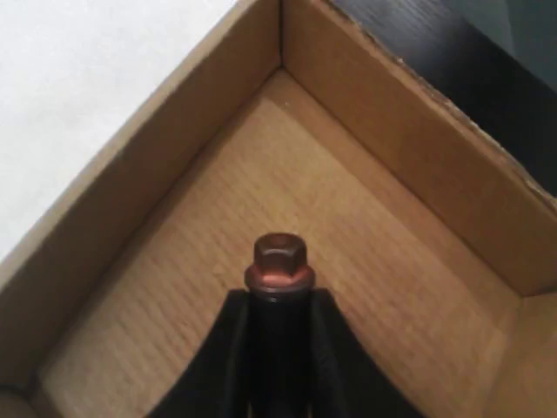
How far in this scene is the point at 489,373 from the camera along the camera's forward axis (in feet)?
0.49

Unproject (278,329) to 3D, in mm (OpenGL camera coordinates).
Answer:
(-1, -33, -104)

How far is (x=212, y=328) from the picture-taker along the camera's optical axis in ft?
0.32

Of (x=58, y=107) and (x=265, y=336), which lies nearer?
(x=265, y=336)

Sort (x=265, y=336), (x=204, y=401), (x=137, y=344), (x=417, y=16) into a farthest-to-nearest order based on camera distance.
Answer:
(x=417, y=16), (x=137, y=344), (x=265, y=336), (x=204, y=401)

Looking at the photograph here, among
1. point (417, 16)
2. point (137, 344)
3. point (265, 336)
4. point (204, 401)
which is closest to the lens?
point (204, 401)

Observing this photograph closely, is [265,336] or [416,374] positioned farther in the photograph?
[416,374]

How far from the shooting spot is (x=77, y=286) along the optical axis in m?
0.14

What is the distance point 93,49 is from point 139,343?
0.387ft

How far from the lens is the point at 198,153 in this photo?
16.8 centimetres

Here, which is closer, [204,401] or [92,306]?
[204,401]

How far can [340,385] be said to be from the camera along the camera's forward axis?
0.265ft

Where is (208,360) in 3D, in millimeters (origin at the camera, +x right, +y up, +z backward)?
(-15, -34, -88)

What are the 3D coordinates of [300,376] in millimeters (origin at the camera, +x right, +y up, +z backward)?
(5, -47, -109)

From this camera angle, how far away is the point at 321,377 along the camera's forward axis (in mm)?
96

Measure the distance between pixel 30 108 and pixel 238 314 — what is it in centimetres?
12.3

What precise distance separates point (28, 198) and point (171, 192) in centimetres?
4.9

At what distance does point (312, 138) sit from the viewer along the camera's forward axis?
0.572ft

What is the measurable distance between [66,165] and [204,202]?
0.171 feet

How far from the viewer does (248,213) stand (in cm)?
16.1

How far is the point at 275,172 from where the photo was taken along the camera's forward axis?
16.7cm

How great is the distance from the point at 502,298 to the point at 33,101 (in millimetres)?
191

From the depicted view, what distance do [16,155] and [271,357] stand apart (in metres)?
0.12
